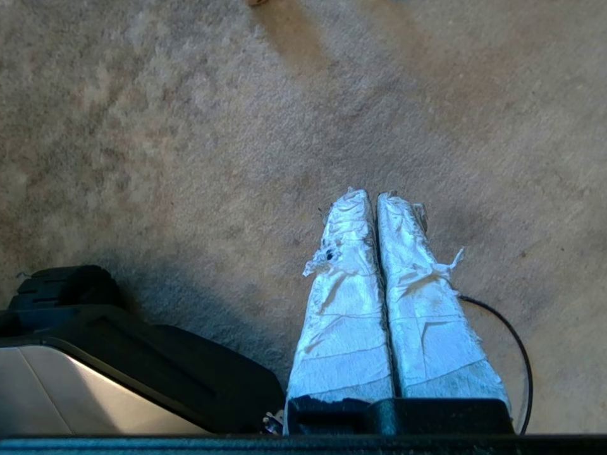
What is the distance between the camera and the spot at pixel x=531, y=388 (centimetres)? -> 54.8
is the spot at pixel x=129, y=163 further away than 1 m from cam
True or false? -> false
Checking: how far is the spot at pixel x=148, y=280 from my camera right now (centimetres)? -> 56.5
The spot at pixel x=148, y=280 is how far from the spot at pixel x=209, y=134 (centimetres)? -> 21.3
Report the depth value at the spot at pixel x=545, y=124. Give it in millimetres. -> 479
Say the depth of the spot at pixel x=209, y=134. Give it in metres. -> 0.518
